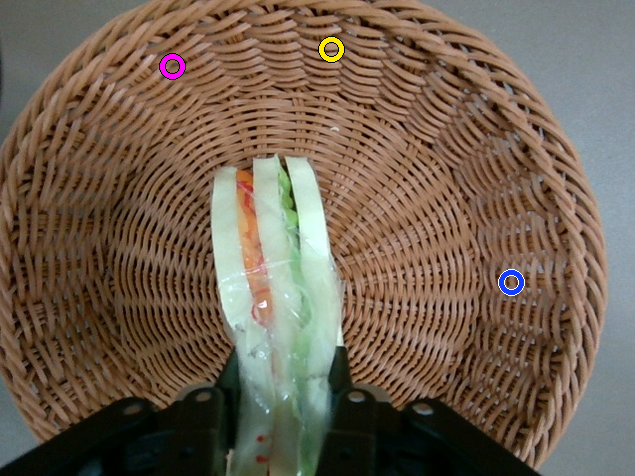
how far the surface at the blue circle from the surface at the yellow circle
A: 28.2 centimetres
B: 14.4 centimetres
B
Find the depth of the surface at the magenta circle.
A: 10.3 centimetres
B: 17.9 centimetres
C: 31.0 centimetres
B
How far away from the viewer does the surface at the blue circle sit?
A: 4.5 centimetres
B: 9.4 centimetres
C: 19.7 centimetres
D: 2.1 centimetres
C
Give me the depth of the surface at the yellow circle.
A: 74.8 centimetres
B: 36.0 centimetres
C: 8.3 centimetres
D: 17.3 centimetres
D
